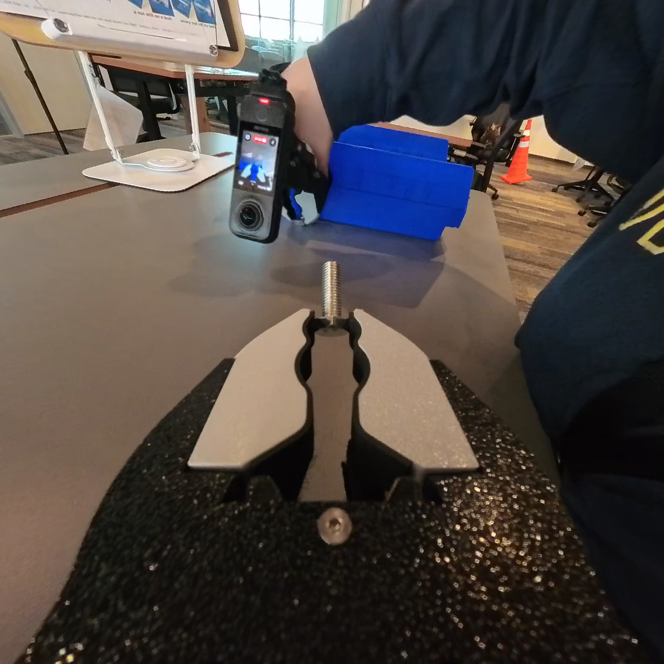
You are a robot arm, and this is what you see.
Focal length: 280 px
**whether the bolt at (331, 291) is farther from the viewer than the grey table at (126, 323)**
No

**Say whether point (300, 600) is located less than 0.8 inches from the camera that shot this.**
No

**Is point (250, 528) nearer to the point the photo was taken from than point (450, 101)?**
Yes

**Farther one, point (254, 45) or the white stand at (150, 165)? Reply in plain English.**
Between the white stand at (150, 165) and point (254, 45), the one that lies farther from the camera is point (254, 45).

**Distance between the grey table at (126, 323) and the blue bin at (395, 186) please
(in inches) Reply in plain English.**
A string stretched from the grey table at (126, 323) to the blue bin at (395, 186) would measure 13.4 inches.

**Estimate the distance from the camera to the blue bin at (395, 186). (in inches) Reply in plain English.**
The blue bin at (395, 186) appears at a camera distance of 14.4 inches.

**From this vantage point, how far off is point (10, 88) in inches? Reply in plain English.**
The camera sees point (10, 88) at a depth of 103.4 inches.

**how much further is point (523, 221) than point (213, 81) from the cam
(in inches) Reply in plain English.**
The difference in camera distance, point (523, 221) minus point (213, 81), is 24.2 inches.

